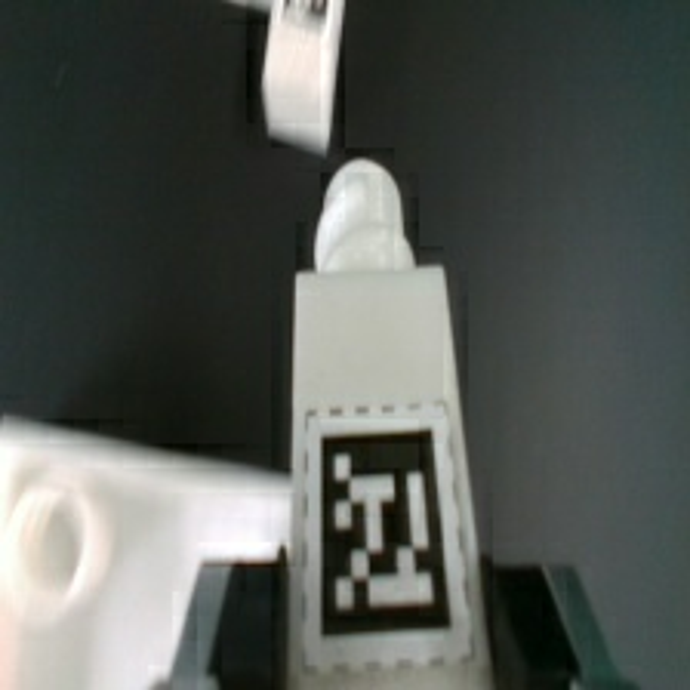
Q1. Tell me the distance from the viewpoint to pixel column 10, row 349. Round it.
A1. Its depth is about 9 inches.

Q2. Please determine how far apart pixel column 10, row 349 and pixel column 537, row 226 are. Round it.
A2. About 10 inches, straight-line.

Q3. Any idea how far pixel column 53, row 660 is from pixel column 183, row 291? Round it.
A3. Around 4 inches.

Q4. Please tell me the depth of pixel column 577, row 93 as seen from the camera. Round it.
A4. Pixel column 577, row 93 sits about 10 inches away.

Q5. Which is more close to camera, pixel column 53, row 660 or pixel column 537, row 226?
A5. Pixel column 53, row 660 is in front.

